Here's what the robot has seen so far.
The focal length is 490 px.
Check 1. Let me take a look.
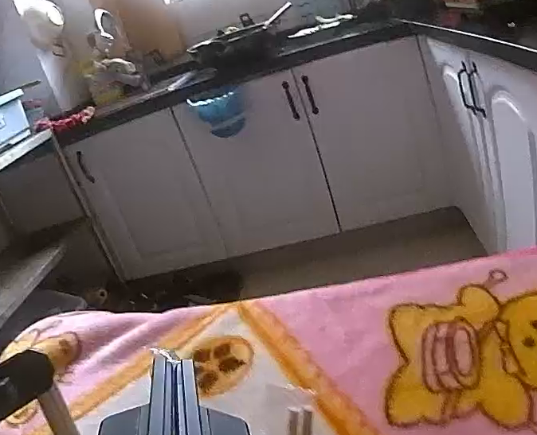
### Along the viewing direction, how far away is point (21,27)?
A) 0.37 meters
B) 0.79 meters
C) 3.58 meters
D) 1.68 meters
D)

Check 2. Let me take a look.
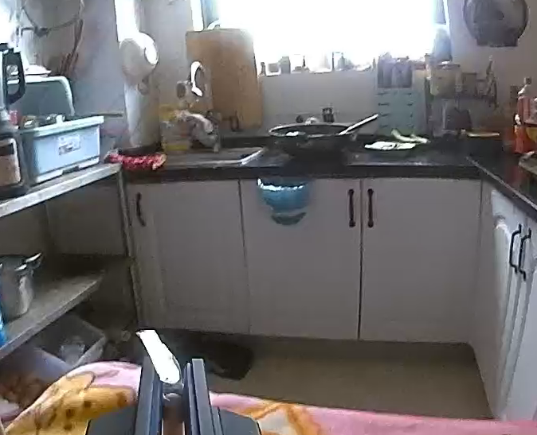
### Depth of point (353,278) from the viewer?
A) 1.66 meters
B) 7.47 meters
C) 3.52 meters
A)

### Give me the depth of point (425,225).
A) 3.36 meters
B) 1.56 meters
B)

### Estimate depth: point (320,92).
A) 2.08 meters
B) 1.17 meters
A)

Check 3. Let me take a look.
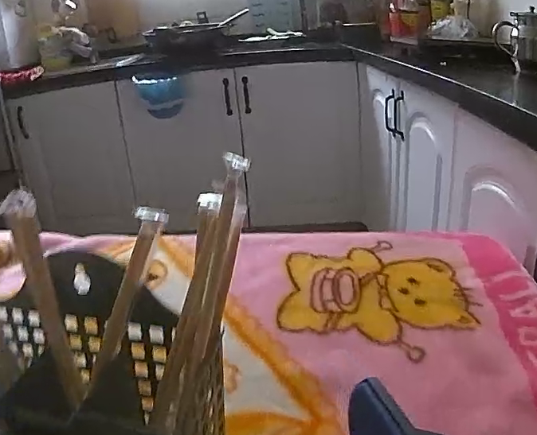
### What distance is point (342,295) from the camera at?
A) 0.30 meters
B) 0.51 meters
B)

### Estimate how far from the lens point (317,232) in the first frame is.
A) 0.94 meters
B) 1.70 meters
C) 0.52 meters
B)

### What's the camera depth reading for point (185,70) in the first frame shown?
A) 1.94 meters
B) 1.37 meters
A)

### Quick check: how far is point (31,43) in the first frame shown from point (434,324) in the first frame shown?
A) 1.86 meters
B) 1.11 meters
A)

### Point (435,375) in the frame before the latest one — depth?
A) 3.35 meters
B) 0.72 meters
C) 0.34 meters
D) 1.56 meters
D)

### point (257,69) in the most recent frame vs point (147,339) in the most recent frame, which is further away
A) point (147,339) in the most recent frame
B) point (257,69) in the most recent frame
B)

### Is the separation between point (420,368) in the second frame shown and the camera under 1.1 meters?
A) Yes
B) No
B)

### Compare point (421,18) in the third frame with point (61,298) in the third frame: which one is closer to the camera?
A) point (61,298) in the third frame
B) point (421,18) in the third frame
A)

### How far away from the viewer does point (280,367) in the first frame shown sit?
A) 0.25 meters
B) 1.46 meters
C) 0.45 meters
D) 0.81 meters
C)

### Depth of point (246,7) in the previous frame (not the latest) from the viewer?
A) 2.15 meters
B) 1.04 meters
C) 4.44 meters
A)

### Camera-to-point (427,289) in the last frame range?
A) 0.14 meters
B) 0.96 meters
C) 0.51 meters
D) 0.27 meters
C)

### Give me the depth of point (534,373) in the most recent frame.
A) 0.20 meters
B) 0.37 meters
B)

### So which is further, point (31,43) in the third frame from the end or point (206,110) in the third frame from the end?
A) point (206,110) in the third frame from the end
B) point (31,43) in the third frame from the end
B)

